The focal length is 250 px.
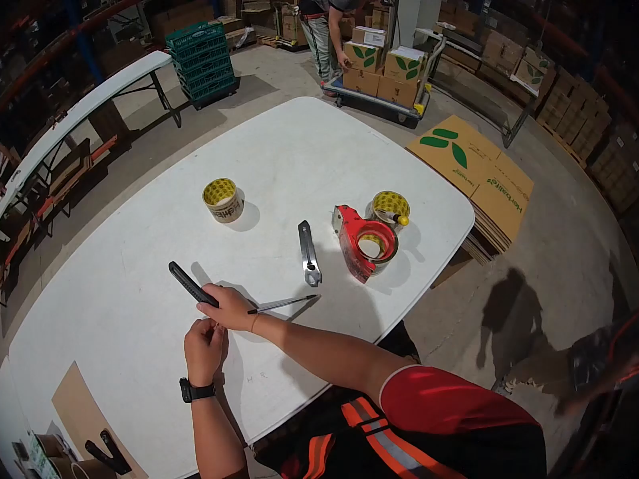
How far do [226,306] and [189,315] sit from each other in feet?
0.449

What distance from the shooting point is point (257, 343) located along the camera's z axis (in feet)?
1.406

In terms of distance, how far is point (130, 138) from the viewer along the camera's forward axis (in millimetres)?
1839

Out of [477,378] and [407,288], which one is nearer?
[407,288]

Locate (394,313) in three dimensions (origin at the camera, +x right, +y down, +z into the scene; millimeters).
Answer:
(150, 146, 457)

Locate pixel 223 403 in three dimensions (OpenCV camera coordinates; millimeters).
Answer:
(-179, 313, 363)

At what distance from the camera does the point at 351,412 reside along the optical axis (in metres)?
0.330

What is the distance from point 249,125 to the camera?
0.742 m

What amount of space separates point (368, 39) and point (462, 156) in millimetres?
1592

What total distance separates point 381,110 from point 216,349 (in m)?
2.190

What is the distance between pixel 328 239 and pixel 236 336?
0.281m

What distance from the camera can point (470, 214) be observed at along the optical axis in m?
0.576

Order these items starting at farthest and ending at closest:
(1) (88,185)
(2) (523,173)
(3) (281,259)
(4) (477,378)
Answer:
(1) (88,185), (4) (477,378), (2) (523,173), (3) (281,259)

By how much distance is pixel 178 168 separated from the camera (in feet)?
2.110

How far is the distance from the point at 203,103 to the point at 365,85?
164.8 cm

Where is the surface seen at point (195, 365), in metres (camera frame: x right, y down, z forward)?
(-0.208, 0.214, 0.337)

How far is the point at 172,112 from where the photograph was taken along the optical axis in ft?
6.430

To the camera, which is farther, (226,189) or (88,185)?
(88,185)

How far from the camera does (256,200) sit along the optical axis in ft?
1.901

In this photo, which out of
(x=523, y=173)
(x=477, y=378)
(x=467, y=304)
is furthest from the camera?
(x=467, y=304)

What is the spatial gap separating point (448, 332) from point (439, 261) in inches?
35.70

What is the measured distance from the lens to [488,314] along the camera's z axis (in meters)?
1.170

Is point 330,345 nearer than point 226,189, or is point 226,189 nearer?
point 330,345
